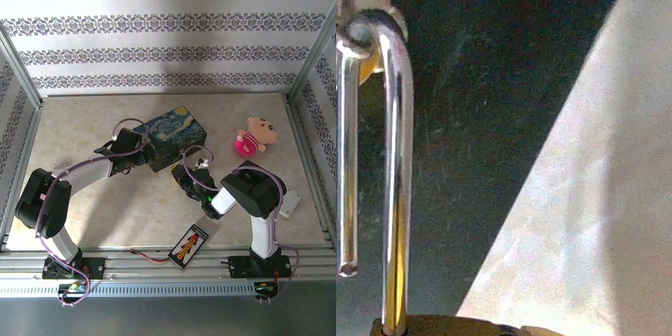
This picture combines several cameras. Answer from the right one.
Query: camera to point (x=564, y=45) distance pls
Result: Maybe 0.109 meters.
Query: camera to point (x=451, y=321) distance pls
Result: Maybe 0.089 meters.
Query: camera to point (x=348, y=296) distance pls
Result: Maybe 0.135 meters.
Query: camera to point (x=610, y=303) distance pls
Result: Maybe 0.094 meters.
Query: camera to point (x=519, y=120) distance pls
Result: Maybe 0.117 meters.
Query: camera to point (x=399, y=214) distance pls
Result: Maybe 0.079 meters.
